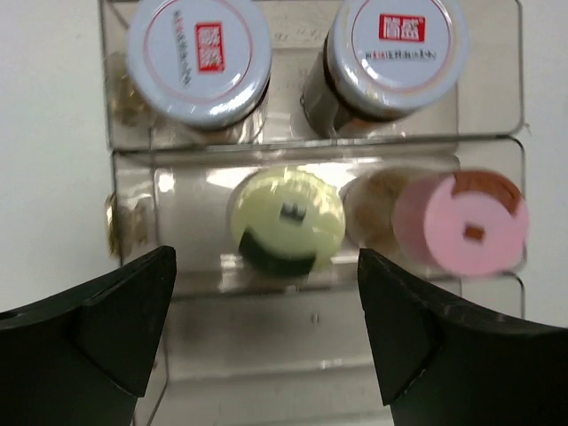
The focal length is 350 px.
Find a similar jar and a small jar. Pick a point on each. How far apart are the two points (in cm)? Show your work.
Similar jar: pixel (458, 222), depth ≈ 14.4 cm
Small jar: pixel (200, 53), depth ≈ 14.5 cm
Difference in the image plane ≈ 12.9 cm
Depth difference = 14.5 − 14.4 = 0.1 cm
Total distance = √(difference in the image plane² + depth difference²) = √(12.9² + 0.1²) = 12.9 cm
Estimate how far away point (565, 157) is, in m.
0.262
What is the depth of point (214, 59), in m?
0.146
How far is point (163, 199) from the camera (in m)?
0.243
